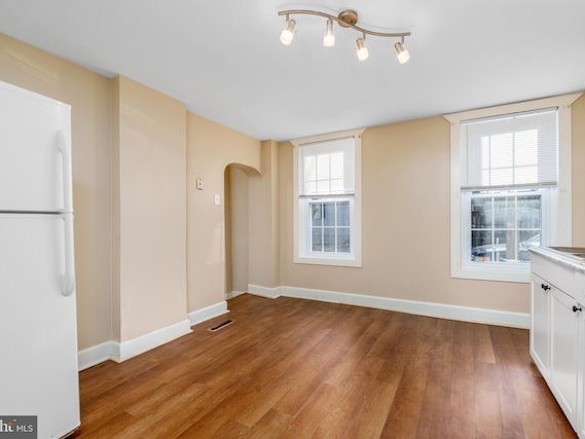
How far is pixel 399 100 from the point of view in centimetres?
303

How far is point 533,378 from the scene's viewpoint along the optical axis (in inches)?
83.1

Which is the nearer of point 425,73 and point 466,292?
point 425,73

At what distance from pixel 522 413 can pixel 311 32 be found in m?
2.83

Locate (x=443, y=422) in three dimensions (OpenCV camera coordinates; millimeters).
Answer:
(912, 1219, 1691)

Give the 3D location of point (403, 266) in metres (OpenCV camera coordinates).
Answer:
(1.47, 0.62, 3.72)

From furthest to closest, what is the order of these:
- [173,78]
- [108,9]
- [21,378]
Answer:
1. [173,78]
2. [108,9]
3. [21,378]

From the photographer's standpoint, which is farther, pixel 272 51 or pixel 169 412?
pixel 272 51

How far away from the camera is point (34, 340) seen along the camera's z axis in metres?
1.44

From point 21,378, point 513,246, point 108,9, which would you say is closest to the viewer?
point 21,378

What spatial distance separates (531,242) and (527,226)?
6.8 inches

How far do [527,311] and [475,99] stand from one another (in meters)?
2.37

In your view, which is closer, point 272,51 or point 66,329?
point 66,329

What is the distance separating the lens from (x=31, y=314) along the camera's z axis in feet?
4.71

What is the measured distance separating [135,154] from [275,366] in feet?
7.47

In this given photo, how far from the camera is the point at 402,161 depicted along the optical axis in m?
3.71

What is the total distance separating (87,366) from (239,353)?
124cm

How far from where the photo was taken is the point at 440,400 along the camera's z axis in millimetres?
1889

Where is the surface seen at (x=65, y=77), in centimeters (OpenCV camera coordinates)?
(-184, -115, 231)

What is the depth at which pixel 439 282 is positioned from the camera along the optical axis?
11.5 ft

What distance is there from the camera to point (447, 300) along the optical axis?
136 inches

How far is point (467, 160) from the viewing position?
3.34 metres

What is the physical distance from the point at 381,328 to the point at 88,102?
361cm
